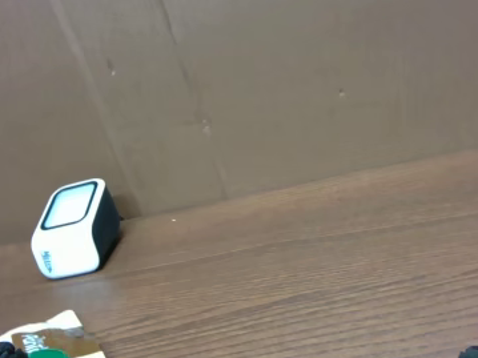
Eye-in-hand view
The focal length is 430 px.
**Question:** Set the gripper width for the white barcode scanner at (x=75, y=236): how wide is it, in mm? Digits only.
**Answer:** 118

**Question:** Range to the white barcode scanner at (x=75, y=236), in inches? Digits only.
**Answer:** 21.5

